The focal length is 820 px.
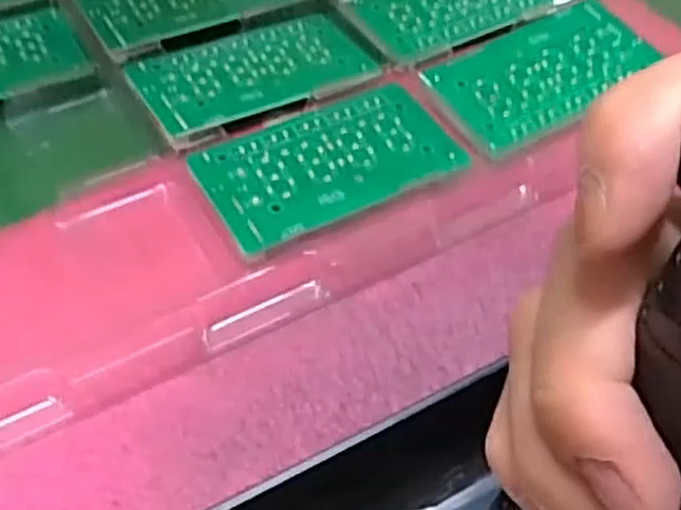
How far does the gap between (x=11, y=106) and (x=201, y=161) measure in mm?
100

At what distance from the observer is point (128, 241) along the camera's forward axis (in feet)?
1.047

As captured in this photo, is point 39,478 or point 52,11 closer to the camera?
point 39,478

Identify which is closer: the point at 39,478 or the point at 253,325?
the point at 39,478

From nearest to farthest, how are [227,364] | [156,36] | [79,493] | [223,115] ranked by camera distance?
[79,493] → [227,364] → [223,115] → [156,36]

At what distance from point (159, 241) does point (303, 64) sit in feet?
0.386

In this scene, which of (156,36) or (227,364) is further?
(156,36)

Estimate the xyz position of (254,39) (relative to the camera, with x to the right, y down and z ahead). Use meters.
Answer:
(-0.042, -0.104, 0.396)

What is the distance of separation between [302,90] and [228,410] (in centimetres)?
15.7

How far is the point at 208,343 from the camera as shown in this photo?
29.2cm

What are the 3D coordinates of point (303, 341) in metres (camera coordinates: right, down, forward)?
(-0.013, 0.031, 0.296)

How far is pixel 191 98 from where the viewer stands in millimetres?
359

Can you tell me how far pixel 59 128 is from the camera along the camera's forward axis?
1.206ft

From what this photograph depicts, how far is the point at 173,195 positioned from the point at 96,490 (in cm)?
12.2

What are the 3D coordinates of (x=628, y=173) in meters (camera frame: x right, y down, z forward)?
(0.041, -0.012, 0.117)

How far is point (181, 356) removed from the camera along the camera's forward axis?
0.290 metres

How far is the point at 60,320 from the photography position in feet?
0.968

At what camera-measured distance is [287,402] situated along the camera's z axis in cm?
28.3

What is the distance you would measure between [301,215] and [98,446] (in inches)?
4.49

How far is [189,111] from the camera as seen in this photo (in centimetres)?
35.3

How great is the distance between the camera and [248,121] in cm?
35.5

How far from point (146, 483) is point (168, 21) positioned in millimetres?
232

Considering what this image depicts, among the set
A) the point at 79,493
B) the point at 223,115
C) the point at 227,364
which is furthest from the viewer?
the point at 223,115
